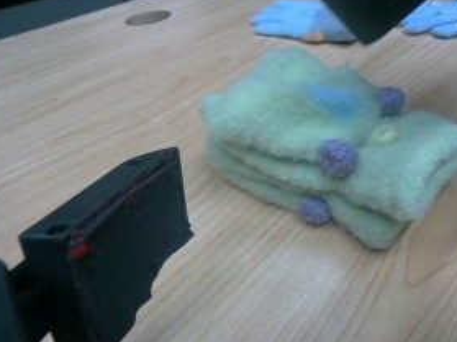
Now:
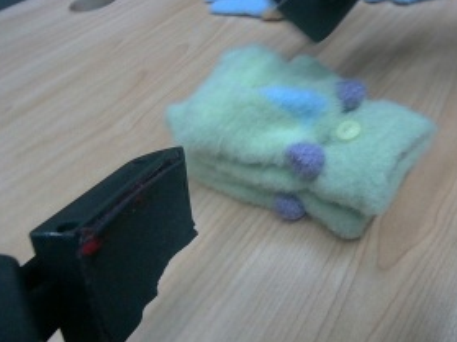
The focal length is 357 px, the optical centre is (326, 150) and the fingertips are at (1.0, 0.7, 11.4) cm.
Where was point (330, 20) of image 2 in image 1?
[380, 21]
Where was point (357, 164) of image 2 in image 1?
[393, 165]
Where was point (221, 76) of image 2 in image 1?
[261, 72]
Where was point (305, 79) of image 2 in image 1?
[344, 84]
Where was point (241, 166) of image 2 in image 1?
[271, 159]
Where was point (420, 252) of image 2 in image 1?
[453, 272]
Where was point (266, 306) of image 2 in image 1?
[279, 310]
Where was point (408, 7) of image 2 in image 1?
[448, 40]
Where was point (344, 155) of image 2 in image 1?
[379, 156]
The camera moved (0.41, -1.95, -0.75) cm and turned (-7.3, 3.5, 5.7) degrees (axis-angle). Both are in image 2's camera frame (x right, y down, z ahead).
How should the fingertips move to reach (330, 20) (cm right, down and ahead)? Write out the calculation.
In image 1: (380, 21)
Lens distortion: small
Corrected for the turn = (380, 21) rotated by (7.3, -3.5, -5.7) degrees = (344, -36)
Parallax in y = -36 − 20 = -56 px
Pixels from centre = -36 − 150 = -186 px
Depth = (focal length × move down − pixels from centre × move ahead) / parallax = (357 × (-1.95) − (-186) × (-0.75)) / (-56) = (-696.15 − 139.5) / (-56) = -835.65 / (-56) = 14.9 cm
Right of the camera = (x − centre x) × depth / focal length = (330 − 326) × 14.9 / 357 = 0.2 cm
Down from the camera = (y − centre y) × depth / focal length = (20 − 150) × 14.9 / 357 = -5.4 cm
Offset = (right, down, depth) − fingertips = (0.2, -5.4, 14.9) − (1.0, 0.7, 11.4) = (-0.8, -6.1, 3.5) cm
If I closed now, would that point be between the fingertips? no
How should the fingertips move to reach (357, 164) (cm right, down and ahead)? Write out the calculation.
In image 1: (393, 165)
Lens distortion: small
Corrected for the turn = (393, 165) rotated by (7.3, -3.5, -5.7) degrees = (370, 114)
Parallax in y = 114 − 164 = -50 px
Pixels from centre = 114 − 150 = -36 px
Depth = (focal length × move down − pixels from centre × move ahead) / parallax = (357 × (-1.95) − (-36) × (-0.75)) / (-50) = (-696.15 − 27) / (-50) = -723.15 / (-50) = 14.5 cm
Right of the camera = (x − centre x) × depth / focal length = (357 − 326) × 14.5 / 357 = 1.3 cm
Down from the camera = (y − centre y) × depth / focal length = (164 − 150) × 14.5 / 357 = 0.6 cm
Offset = (right, down, depth) − fingertips = (1.3, 0.6, 14.5) − (1.0, 0.7, 11.4) = (0.3, -0.1, 3.1) cm
If I closed now, would that point be between the fingertips? no
